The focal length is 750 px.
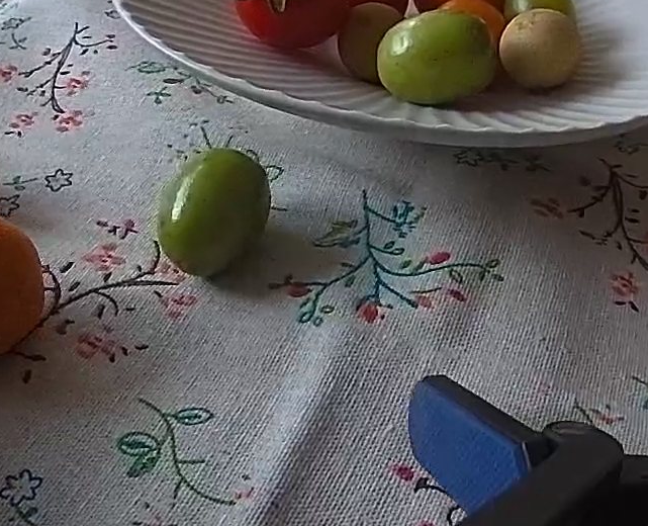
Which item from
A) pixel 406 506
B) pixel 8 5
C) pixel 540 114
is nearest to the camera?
pixel 406 506

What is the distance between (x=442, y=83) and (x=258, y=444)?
0.11 meters

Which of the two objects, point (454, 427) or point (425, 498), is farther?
point (425, 498)

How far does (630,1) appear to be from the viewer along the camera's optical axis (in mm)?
246

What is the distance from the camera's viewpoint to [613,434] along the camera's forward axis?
0.497ft

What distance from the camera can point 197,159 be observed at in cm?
18.5

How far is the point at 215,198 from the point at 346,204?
0.132ft

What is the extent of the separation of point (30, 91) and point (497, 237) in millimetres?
168

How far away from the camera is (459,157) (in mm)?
217

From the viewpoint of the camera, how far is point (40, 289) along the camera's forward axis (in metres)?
0.17

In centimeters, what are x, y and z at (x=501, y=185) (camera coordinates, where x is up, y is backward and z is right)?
(2.1, -20.8, 5.1)

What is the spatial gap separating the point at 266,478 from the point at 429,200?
9.0 centimetres

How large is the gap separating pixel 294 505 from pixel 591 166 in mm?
135

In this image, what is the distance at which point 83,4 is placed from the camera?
0.28 m

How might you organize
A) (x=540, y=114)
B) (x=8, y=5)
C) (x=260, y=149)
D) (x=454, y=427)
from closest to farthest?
(x=454, y=427) < (x=540, y=114) < (x=260, y=149) < (x=8, y=5)

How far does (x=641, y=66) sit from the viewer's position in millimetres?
212

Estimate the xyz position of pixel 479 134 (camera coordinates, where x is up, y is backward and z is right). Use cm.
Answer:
(2.8, -16.3, 3.5)

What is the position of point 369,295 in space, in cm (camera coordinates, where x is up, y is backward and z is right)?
(-0.8, -18.1, 1.1)

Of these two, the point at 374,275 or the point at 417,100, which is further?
the point at 417,100

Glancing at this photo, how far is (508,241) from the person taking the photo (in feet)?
0.63

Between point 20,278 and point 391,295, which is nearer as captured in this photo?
point 20,278

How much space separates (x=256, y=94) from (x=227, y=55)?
0.04 metres

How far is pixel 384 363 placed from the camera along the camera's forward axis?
0.17 metres
